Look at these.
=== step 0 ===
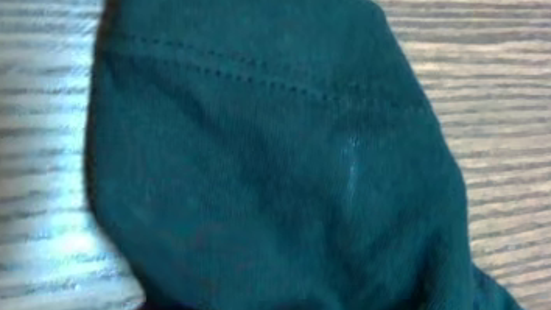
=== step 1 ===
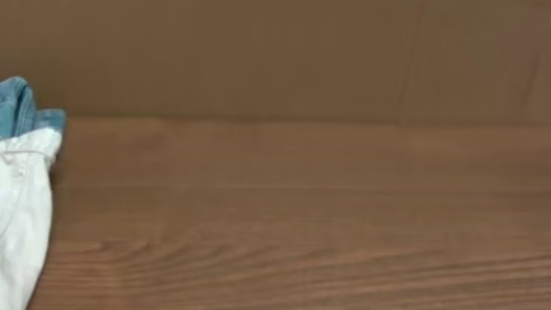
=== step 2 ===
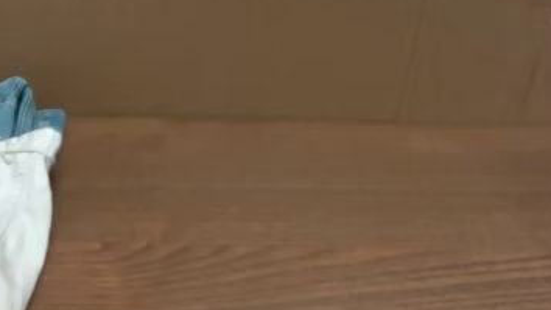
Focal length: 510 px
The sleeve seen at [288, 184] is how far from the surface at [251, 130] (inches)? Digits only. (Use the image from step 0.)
0.6
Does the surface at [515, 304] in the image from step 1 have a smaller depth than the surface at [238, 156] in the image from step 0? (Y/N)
N
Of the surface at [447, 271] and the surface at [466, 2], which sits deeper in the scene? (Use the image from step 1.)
surface at [466, 2]
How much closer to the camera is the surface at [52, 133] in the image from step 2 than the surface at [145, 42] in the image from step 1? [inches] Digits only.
5.1
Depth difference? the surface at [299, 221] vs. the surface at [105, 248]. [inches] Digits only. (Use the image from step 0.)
0.9
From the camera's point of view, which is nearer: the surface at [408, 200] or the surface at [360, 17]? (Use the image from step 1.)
surface at [408, 200]
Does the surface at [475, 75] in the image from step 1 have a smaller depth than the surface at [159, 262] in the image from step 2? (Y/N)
N
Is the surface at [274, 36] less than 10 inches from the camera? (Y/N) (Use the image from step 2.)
N
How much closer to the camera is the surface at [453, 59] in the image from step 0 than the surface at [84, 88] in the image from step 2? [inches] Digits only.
18.3
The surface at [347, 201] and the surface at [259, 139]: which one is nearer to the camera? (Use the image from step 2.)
surface at [347, 201]
